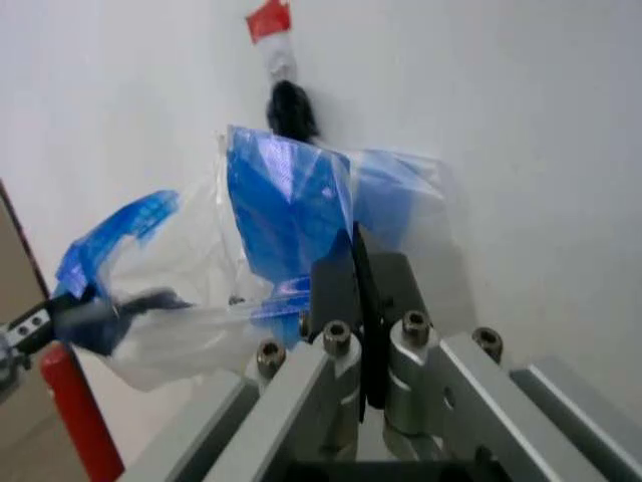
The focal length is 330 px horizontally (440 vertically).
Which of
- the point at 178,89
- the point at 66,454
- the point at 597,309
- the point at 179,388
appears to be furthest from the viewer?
the point at 66,454

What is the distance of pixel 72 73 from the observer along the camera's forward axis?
552mm

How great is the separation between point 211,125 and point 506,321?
0.42m

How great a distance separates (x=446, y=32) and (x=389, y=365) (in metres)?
0.31

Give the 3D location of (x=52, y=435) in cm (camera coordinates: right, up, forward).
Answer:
(-124.1, -67.5, 152.8)

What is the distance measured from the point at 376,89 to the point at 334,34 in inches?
2.62

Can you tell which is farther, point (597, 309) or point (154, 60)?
point (154, 60)

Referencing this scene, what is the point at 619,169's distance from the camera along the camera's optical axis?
0.29 m

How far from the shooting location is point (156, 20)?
0.46m

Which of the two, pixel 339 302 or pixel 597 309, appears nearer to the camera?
pixel 339 302

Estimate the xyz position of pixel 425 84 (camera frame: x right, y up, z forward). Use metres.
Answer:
(0.115, 0.124, 0.337)

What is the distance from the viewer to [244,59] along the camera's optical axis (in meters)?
0.42

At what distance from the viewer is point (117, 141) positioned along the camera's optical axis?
554mm

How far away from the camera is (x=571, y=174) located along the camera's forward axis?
0.996ft

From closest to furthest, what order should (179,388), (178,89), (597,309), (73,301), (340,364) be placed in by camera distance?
(340,364), (73,301), (597,309), (178,89), (179,388)

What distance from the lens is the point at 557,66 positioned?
288 millimetres

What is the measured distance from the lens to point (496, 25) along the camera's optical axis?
0.30 metres

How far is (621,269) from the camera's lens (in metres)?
0.31

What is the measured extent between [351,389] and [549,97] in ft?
1.05

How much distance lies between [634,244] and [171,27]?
0.57 metres

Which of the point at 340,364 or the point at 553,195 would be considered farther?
the point at 553,195

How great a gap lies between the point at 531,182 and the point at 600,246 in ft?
0.26

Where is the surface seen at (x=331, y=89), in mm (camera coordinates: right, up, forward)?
(18, 135, 379)
